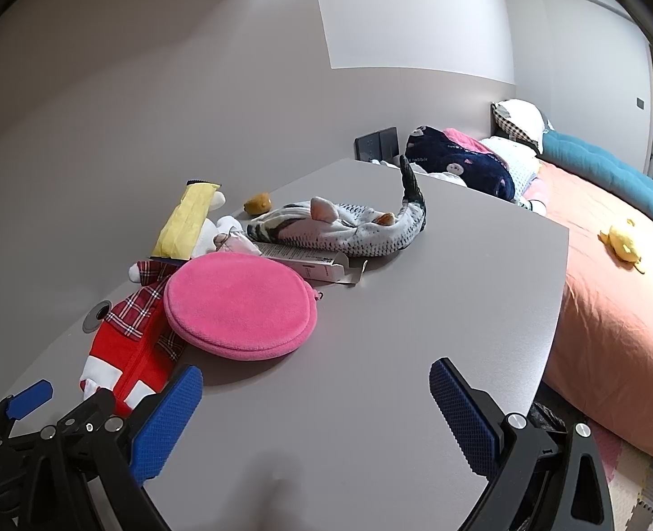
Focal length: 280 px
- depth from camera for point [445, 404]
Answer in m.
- Approximately 0.091 m.
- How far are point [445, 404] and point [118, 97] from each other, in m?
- Approximately 0.469 m.
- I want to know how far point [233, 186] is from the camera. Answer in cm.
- Approximately 44.7 cm.
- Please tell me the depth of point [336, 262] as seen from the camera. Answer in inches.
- Approximately 11.1 in.
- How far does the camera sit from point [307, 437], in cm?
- Approximately 16.8 cm.
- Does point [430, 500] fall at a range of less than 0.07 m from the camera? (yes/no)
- No.
